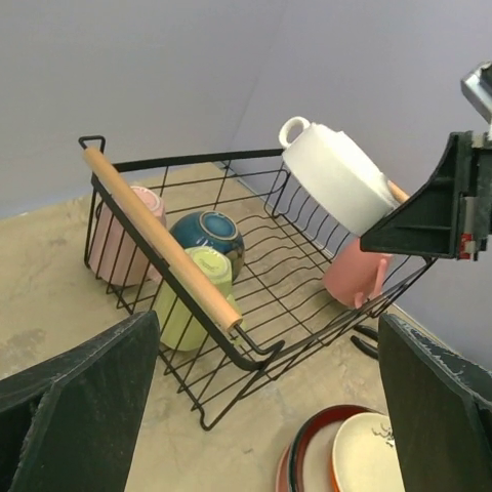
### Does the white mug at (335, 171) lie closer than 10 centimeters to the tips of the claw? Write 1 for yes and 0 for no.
0

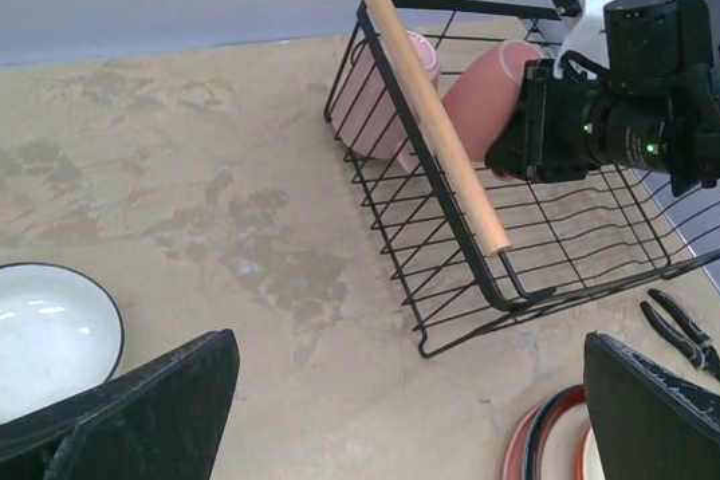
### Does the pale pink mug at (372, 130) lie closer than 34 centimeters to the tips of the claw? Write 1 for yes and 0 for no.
0

